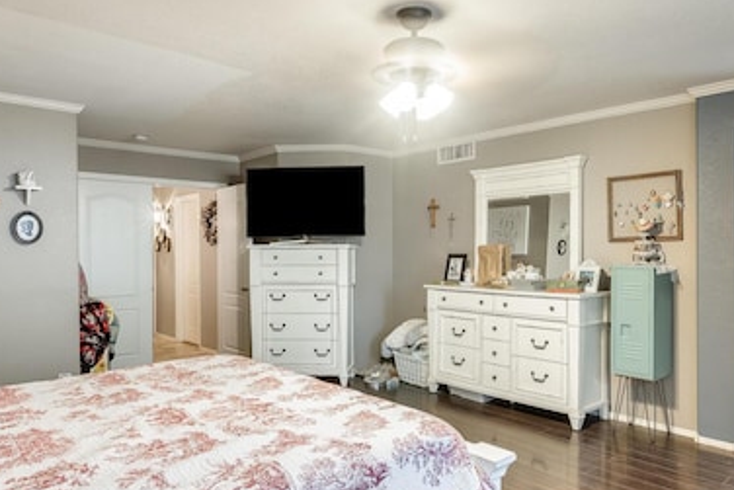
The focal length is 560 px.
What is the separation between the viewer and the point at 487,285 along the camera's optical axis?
15.4ft

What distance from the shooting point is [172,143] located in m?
5.69

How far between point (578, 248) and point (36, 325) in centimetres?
404

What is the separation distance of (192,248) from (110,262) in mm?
2071

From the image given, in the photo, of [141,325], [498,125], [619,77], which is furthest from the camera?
[141,325]

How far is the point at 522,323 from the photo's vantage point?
4214 millimetres

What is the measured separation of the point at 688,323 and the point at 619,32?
2.15 m

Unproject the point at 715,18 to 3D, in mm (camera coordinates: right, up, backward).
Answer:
(1597, 1035, -2467)

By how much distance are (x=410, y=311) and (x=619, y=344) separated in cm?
237

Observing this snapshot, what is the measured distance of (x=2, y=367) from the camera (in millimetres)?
4031

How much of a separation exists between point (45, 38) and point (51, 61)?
1.27 feet

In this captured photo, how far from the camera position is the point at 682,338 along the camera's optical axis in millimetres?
3766

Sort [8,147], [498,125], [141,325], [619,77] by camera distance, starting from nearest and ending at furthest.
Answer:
[619,77]
[8,147]
[498,125]
[141,325]

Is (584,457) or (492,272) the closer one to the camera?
(584,457)

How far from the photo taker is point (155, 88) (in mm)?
3812

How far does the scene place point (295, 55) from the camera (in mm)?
3107

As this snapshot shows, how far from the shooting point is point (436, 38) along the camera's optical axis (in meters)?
2.82

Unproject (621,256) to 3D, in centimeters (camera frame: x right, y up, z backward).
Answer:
(192, -9, -410)

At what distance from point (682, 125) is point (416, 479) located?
3217 millimetres

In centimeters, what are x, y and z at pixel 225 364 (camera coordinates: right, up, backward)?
(-71, -61, -293)

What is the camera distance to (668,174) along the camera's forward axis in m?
3.82

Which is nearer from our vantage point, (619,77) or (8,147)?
(619,77)

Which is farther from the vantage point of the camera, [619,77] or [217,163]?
[217,163]
